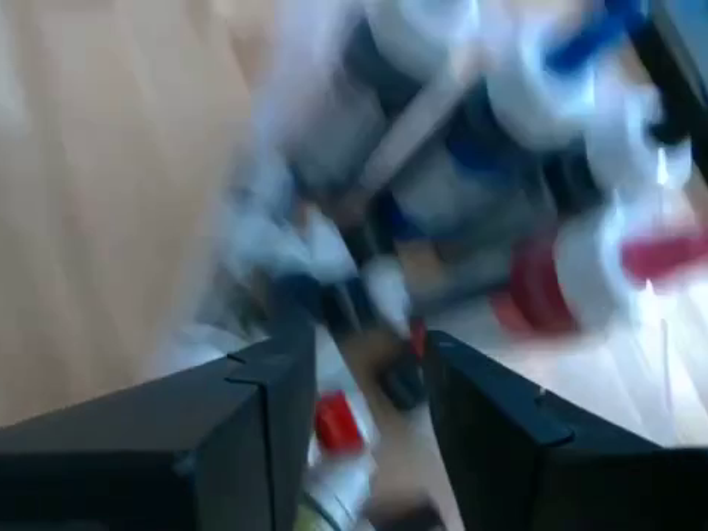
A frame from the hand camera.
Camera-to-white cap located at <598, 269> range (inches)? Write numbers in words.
Five inches.
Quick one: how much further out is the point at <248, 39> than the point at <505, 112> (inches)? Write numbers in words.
Three inches.
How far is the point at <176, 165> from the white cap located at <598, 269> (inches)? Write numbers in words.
Six inches.
